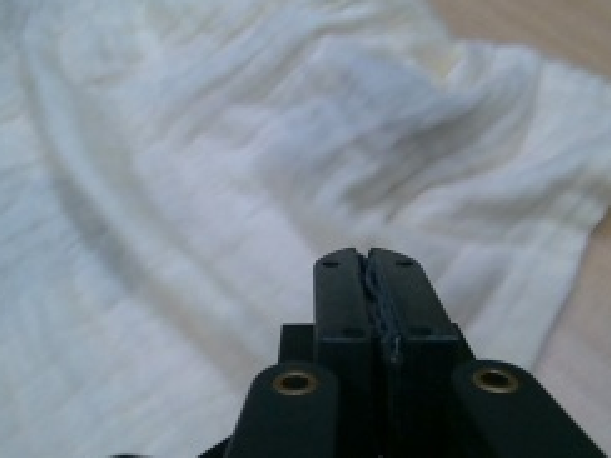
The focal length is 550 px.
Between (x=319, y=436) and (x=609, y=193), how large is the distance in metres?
0.151

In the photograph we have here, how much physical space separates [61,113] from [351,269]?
15.8cm

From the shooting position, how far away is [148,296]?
164mm

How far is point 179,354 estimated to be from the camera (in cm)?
15.3

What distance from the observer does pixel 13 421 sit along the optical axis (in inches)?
5.77

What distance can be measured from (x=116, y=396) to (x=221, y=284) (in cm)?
4.3

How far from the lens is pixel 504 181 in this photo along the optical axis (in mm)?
176

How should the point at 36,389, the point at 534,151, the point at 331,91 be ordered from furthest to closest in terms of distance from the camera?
the point at 331,91, the point at 534,151, the point at 36,389

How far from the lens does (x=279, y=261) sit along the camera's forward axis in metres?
0.167

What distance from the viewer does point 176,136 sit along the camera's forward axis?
19.8 centimetres

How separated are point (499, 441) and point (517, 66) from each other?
17.8 cm

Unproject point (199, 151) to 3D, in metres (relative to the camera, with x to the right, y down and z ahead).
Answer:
(-0.037, -0.027, 0.193)

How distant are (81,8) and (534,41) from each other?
0.190 meters

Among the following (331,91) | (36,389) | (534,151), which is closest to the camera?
(36,389)

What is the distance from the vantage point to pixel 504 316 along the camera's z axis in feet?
0.496

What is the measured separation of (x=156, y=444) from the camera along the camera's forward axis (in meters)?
0.141

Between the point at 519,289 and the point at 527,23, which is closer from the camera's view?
the point at 519,289

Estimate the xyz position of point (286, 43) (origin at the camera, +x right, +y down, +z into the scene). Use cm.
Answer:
(-0.7, -7.3, 22.0)

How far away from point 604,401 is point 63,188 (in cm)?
17.8

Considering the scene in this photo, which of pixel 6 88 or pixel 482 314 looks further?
pixel 6 88

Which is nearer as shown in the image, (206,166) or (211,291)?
(211,291)

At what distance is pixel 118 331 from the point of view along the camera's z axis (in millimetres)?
159

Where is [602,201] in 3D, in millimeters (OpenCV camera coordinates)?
(93, -9, 169)
